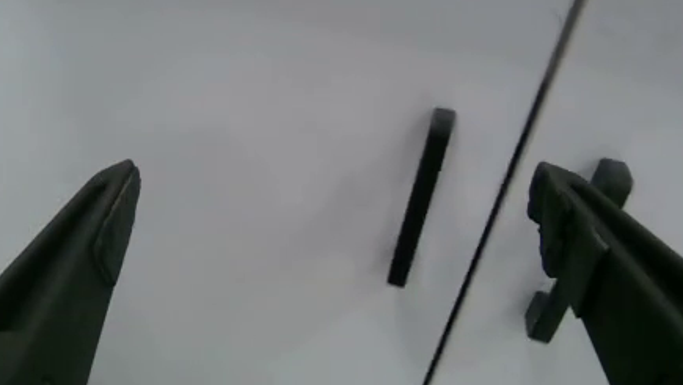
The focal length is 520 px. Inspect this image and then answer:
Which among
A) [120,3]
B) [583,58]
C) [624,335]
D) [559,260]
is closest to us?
[624,335]

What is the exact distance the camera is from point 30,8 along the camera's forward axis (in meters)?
0.299

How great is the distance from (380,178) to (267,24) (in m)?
0.103

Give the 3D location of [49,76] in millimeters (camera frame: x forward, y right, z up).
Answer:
(316, -191, 76)

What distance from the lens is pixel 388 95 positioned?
0.875 ft

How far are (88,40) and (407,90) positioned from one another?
19.4 cm

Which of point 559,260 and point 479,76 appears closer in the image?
point 559,260

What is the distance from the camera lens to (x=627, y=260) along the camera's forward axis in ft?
0.308

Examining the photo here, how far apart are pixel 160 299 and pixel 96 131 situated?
13.4 cm

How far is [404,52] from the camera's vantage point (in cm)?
25.6

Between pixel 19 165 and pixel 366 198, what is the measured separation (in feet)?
0.857

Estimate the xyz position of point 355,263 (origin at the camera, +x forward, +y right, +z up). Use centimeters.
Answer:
(31.7, 0.7, -4.4)

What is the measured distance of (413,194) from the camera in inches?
10.30

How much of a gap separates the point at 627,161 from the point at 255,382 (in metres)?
0.290

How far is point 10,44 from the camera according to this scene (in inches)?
12.40

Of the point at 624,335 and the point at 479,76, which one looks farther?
the point at 479,76

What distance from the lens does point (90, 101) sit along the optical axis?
1.038 feet

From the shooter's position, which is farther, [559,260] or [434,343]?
[434,343]

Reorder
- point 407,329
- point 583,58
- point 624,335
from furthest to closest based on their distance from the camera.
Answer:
1. point 407,329
2. point 583,58
3. point 624,335

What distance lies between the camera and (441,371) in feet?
1.113

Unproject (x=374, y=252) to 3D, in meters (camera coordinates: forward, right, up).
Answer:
(0.310, 0.018, -0.036)

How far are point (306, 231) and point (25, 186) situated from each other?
22.4cm

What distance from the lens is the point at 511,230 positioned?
287 mm
